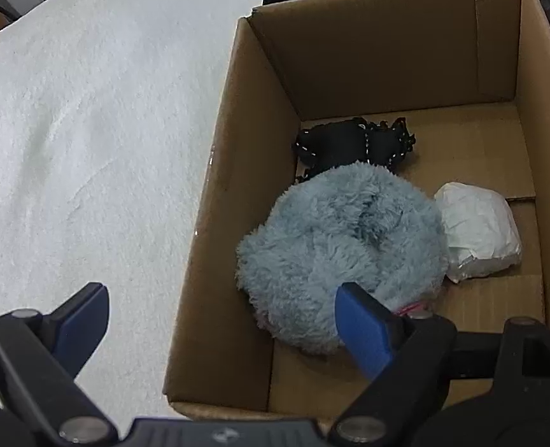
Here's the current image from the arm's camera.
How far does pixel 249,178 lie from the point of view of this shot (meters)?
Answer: 0.212
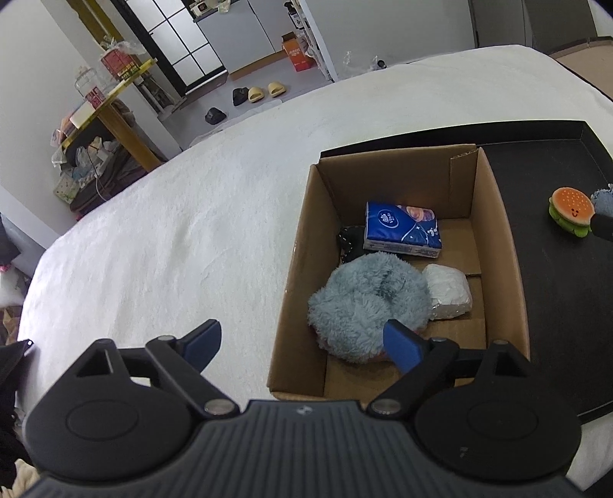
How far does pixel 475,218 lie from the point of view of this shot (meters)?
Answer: 0.219
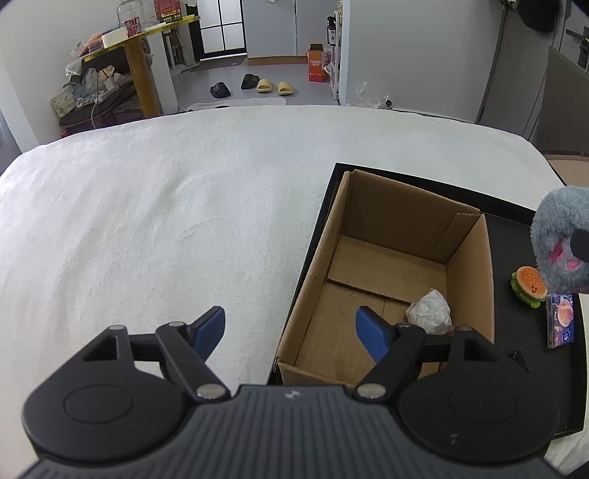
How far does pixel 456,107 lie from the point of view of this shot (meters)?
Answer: 1.257
